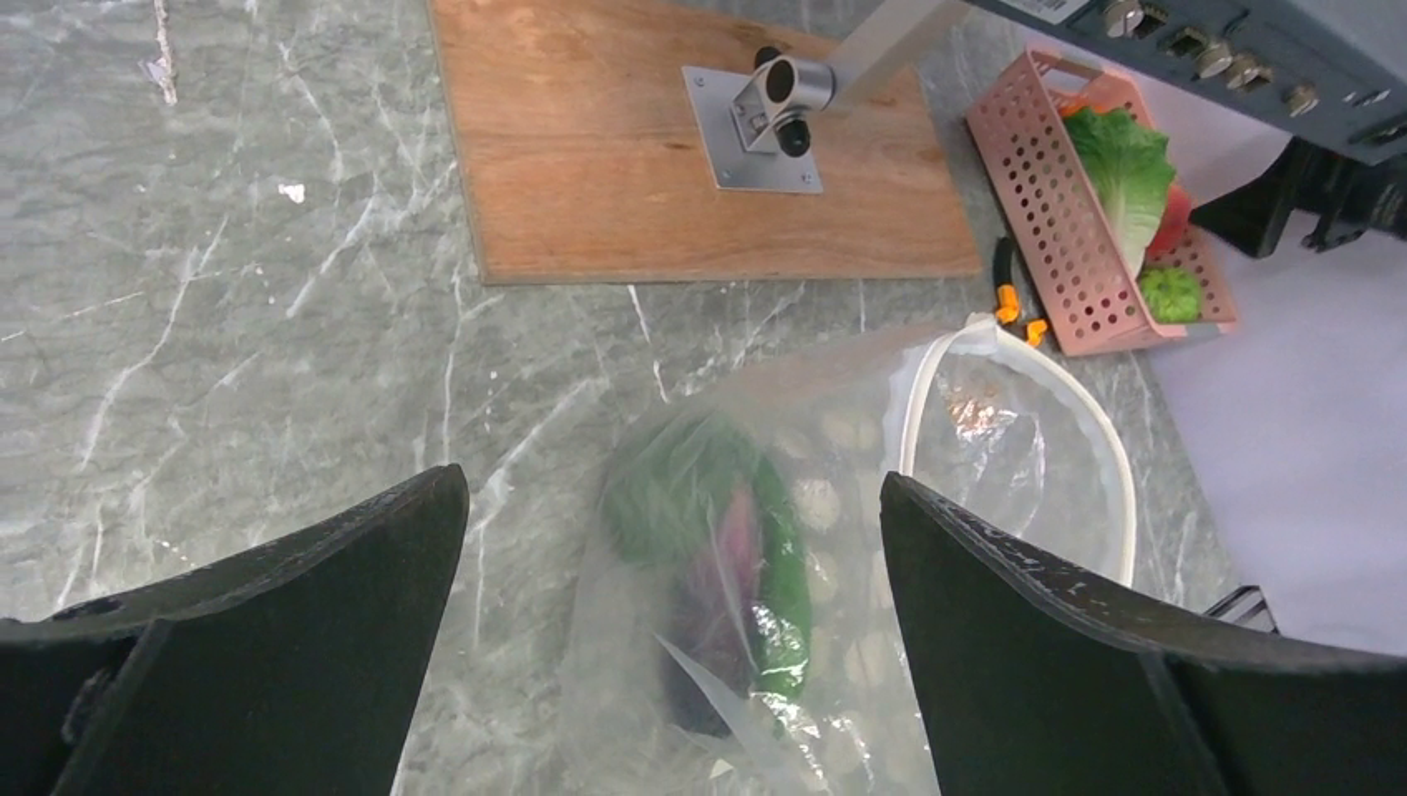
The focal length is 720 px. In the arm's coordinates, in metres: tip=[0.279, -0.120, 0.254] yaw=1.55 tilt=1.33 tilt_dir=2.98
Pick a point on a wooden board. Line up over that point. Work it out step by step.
Wooden board: pixel (598, 203)
Going straight down, the gripper lands at: (436, 607)
Offset right in the image ≈ 0.054 m
Offset up in the image ≈ 0.244 m
Image right, in the arm's axes = (cos(yaw), sin(yaw)) = (cos(1.55), sin(1.55)) = (0.021, 1.000)
Image up, in the arm's axes = (-sin(yaw), cos(yaw)) = (-1.000, 0.021)
Move = offset right × image right + offset up × image up = 0.054 × (0.021, 1.000) + 0.244 × (-1.000, 0.021) = (-0.243, 0.059) m
Target = tip + move = (0.279, -0.120) + (-0.243, 0.059) = (0.036, -0.061) m
Distance to move = √((-0.243)² + 0.059²) = 0.250 m
Lined up before the move (within 0.02 m)? 0.250 ≥ 0.02, so no
